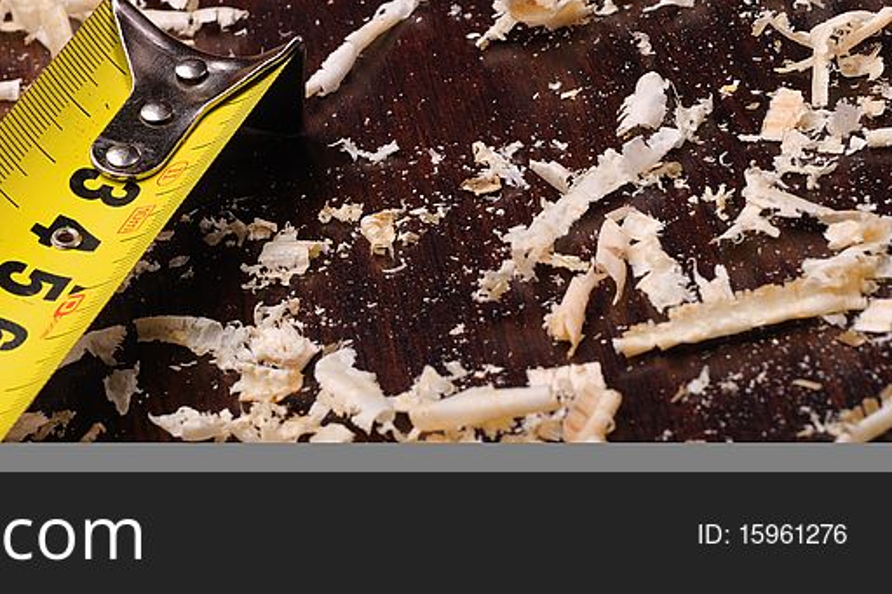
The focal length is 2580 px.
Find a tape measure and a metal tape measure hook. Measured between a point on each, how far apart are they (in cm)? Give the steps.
Tape measure: at (25, 239), depth ~ 30.4 cm
Metal tape measure hook: at (183, 93), depth ~ 32.0 cm
Offset in the image plane ~ 2.5 cm
Depth offset = 32.0 - 30.4 = 1.6 cm
Total distance = sqrt(offset in the image plane**2 + depth offset**2) = sqrt(2.5**2 + 1.6**2) = 3.0 cm
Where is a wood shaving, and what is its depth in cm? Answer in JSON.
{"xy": [368, 33], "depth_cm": 34.2}
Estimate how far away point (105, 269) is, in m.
0.30
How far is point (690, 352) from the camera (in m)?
0.30
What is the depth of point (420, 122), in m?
0.33
